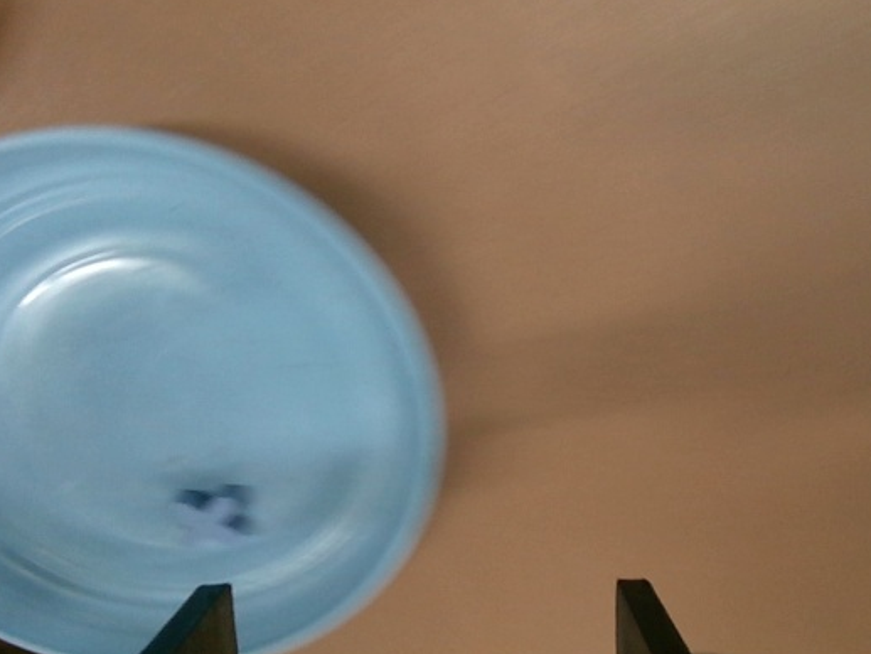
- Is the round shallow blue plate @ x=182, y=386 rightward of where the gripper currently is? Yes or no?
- No
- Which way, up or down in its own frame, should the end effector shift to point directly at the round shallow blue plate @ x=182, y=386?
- Up
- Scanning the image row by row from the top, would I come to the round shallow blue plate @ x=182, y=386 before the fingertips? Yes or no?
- Yes
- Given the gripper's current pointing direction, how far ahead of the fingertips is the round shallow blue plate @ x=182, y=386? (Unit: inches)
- 3.0 in
